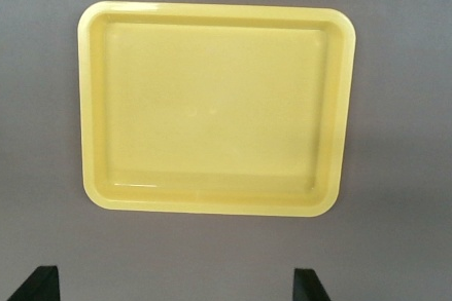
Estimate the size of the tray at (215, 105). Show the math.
Real size ≈ 33.4 cm
Opposite edges: (81, 104), (346, 113)
Size in pixels = √((346 - 81)² + (113 - 104)²) = 265 px
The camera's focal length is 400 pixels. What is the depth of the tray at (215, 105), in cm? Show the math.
Distance from the camera = focal length × real size / size in pixels = 400 × 33.4 / 265 = 50.4 cm
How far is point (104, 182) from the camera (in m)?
0.541
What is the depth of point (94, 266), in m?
0.578
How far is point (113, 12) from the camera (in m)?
0.475
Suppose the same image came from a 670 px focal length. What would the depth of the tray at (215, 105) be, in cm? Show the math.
Distance from the camera = focal length × real size / size in pixels = 670 × 33.4 / 265 = 84.4 cm
